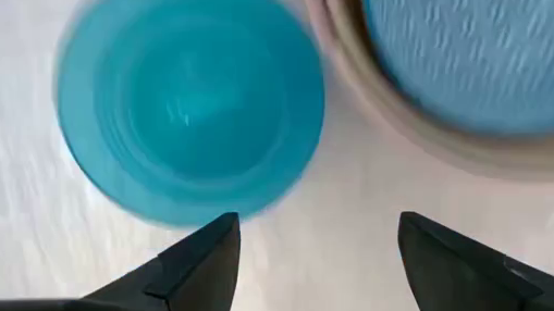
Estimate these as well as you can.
Q: How far is the spot at (311,223) from where the picture was taken? Round it. Write numbers in words.
A: Seven inches.
Q: camera to the small teal bowl at (187,95) distance pls
Round it. Write numbers in words.
A: Seven inches.
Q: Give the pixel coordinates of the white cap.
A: Not in frame.
Q: How far away does the spot at (72,170) sit from the point where this was shot? Round it. Write numbers in words.
A: Seven inches.
